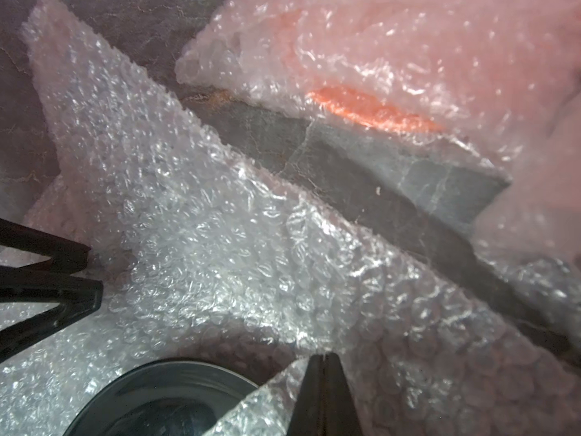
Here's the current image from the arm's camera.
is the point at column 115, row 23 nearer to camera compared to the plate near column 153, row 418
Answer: No.
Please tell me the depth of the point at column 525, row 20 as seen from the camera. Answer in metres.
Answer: 0.082 metres.
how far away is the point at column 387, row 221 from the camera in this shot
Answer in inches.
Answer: 4.7 inches.
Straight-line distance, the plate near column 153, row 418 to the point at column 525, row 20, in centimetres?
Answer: 20.5 centimetres.
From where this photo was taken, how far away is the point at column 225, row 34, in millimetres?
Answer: 116 millimetres.
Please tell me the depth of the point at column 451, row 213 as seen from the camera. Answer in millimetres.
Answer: 110 millimetres.
